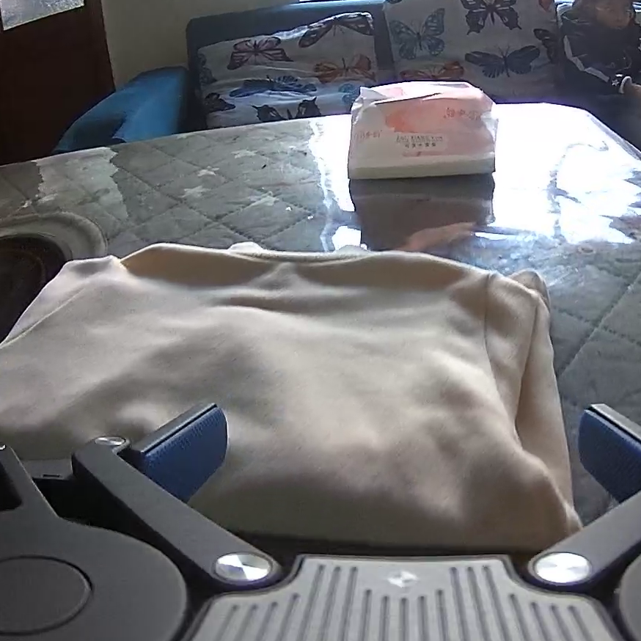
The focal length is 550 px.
Hey, can you tell me whether the white tissue pack is closer to the camera or farther from it than the cream garment at (x=383, y=389)?
farther
On the screen, to get to the cream garment at (x=383, y=389), which vertical direction does the white tissue pack need to take?
down
